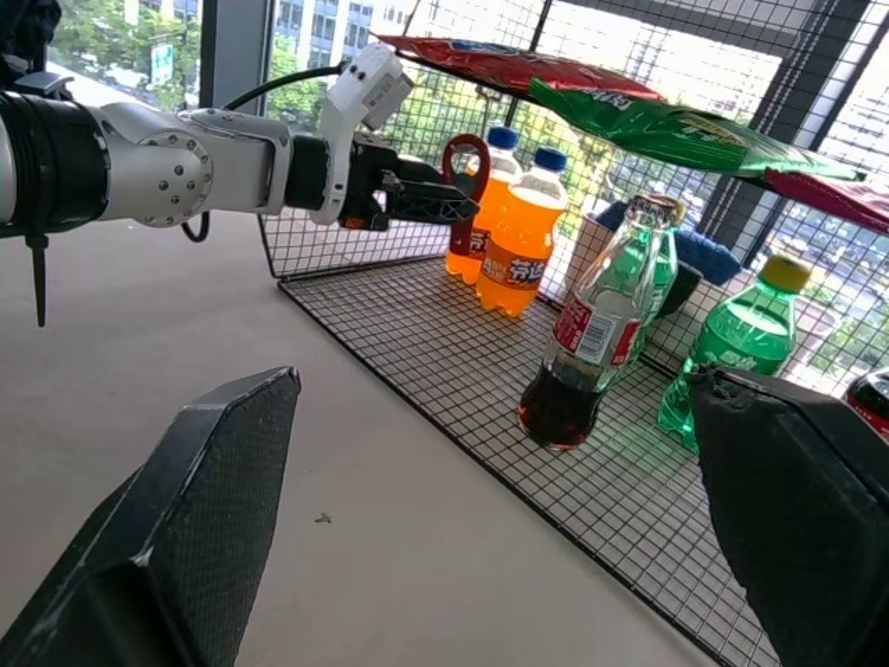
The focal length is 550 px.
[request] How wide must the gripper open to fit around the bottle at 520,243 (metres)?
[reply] 0.048 m
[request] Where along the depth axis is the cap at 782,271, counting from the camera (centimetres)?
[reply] 35.8 cm
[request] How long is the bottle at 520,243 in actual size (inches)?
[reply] 5.8 in
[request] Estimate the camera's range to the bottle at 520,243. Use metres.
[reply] 0.478 m
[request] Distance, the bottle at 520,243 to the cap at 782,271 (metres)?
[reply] 0.200 m
